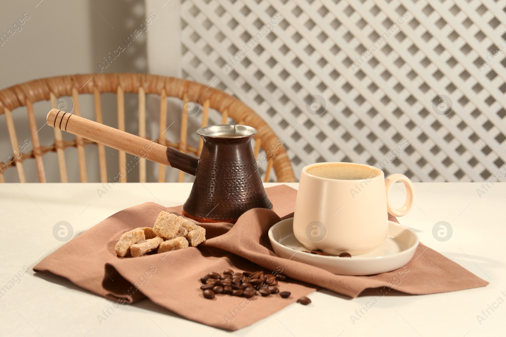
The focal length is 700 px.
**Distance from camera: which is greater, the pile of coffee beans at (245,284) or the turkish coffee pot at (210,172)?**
turkish coffee pot

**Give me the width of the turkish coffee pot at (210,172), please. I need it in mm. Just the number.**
97

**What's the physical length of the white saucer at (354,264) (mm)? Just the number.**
132

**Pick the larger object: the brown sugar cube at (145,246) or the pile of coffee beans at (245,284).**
pile of coffee beans

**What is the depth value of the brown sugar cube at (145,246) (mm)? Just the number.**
678

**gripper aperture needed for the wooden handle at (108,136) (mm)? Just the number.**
21

